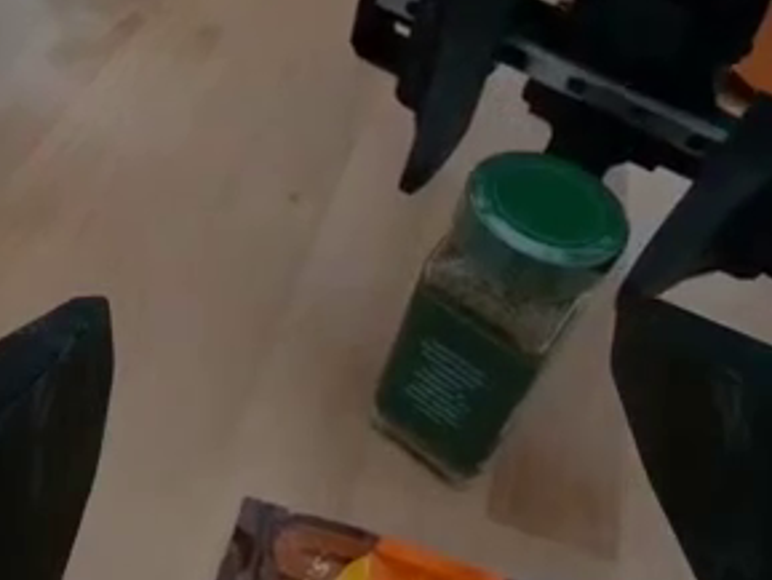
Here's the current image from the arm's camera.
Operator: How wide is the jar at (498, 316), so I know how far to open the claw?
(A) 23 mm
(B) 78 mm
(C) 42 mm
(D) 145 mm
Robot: C
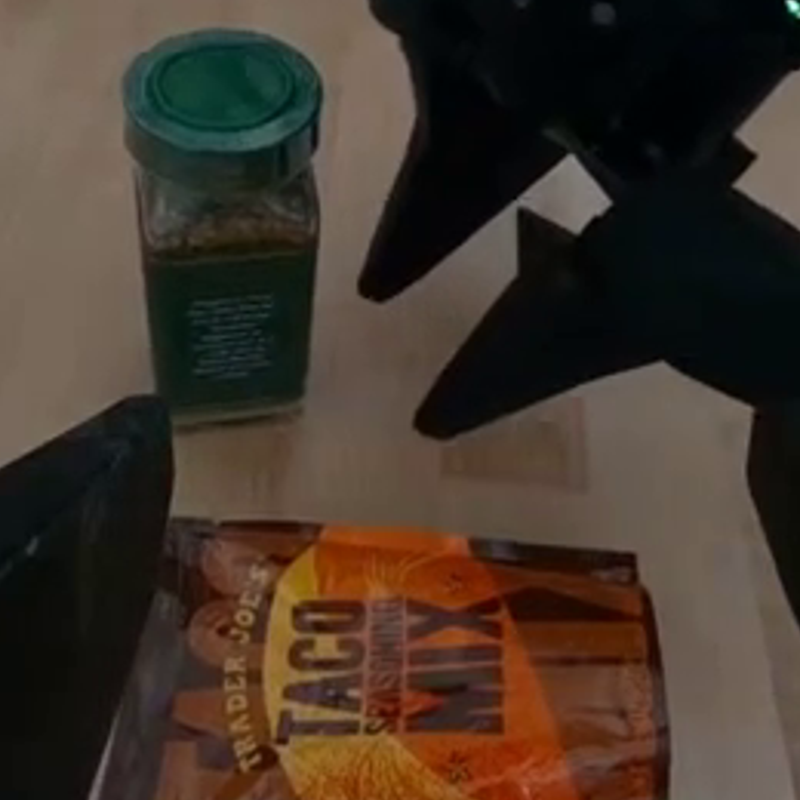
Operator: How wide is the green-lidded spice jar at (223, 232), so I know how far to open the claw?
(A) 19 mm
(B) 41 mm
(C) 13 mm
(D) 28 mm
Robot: B
